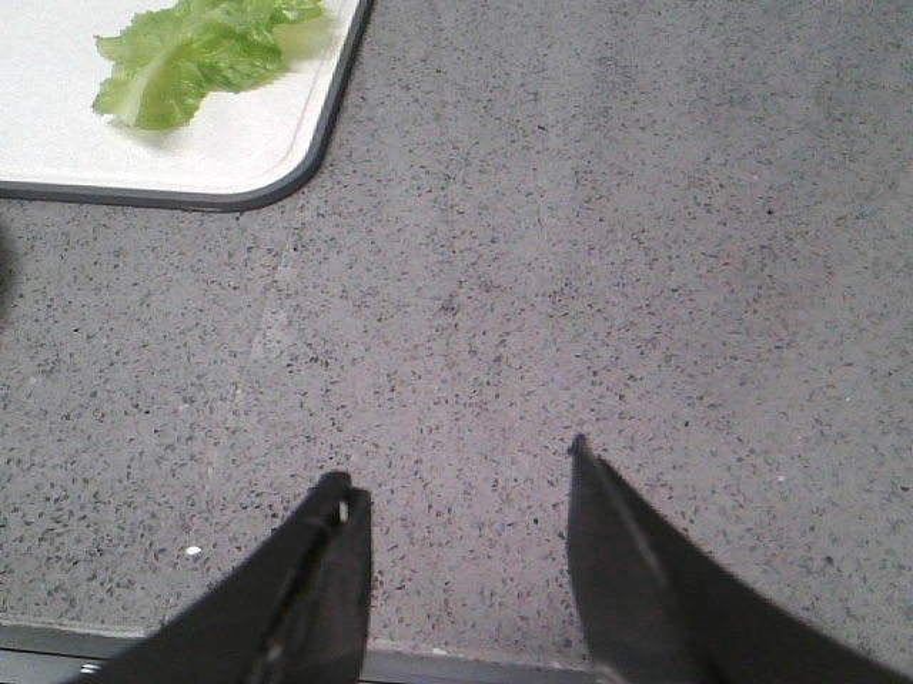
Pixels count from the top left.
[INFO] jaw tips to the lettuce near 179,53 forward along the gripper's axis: 32.9 cm
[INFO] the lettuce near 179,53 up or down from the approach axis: Up
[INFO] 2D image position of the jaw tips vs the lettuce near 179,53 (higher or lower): Lower
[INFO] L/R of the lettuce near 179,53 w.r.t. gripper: Left
